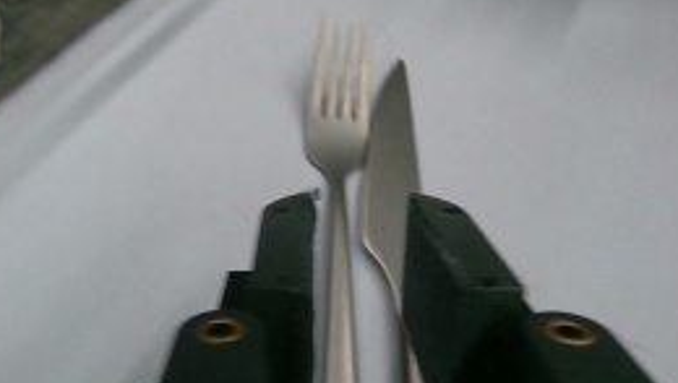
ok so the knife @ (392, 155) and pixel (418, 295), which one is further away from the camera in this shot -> The knife @ (392, 155).
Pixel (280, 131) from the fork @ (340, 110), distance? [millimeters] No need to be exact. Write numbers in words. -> Twenty-six millimetres.
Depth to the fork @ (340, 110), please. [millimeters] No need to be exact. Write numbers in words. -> Two hundred twenty-three millimetres.
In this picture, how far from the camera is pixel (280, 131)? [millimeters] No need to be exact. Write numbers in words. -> Two hundred fourteen millimetres.
